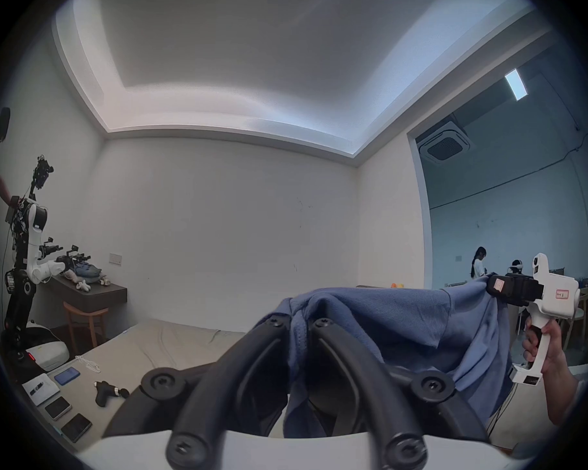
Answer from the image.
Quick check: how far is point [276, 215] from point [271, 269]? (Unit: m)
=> 0.50 meters
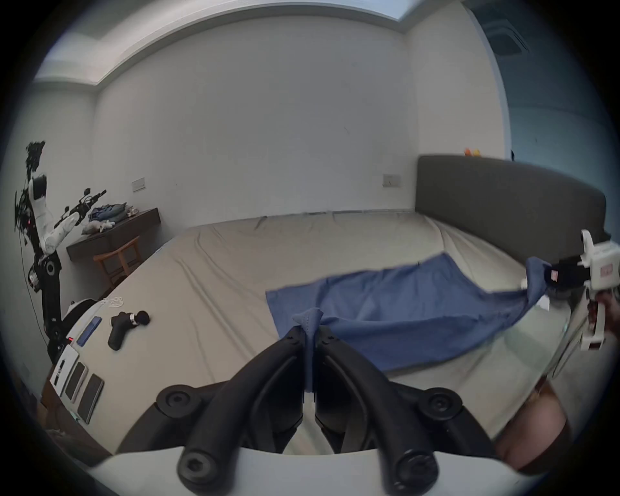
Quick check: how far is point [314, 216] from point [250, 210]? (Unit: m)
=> 0.49 meters
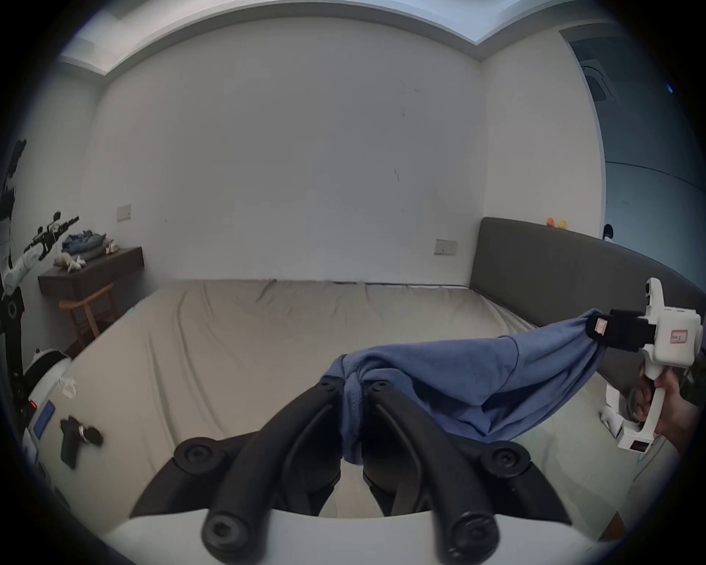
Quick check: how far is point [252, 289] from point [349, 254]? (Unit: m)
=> 0.55 meters
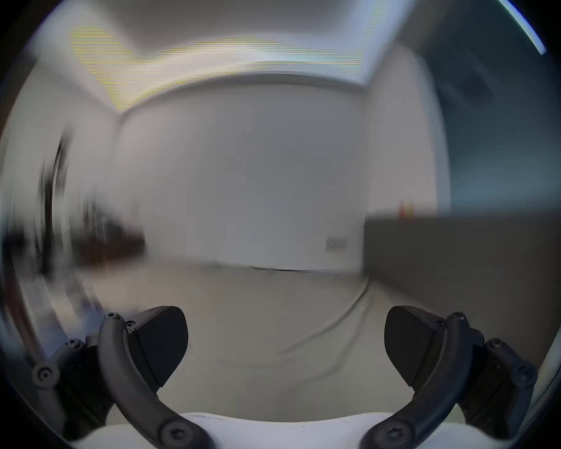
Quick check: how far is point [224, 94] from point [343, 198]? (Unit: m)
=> 1.63 meters
